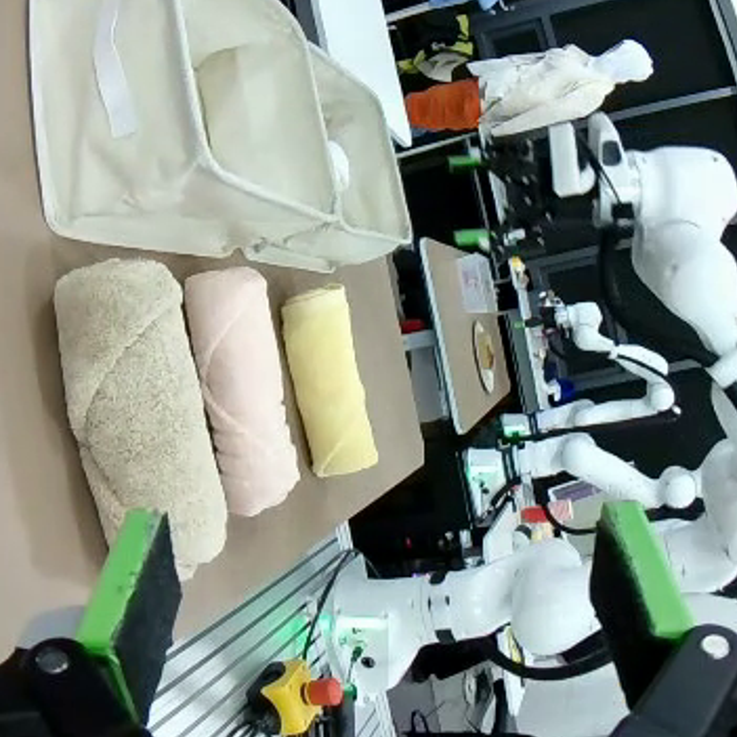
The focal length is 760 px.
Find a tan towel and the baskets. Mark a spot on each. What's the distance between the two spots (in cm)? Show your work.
Tan towel: at (137, 406), depth ≈ 46.5 cm
Baskets: at (192, 112), depth ≈ 47.4 cm
Difference across the image ≈ 19.2 cm
Depth difference = 47.4 - 46.5 = 0.9 cm
Distance = √(difference across the image² + depth difference²) = √(19.2² + 0.9²) = 19.2 cm
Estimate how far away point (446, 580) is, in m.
1.114
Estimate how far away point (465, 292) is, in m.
2.559
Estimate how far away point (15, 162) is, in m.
0.485
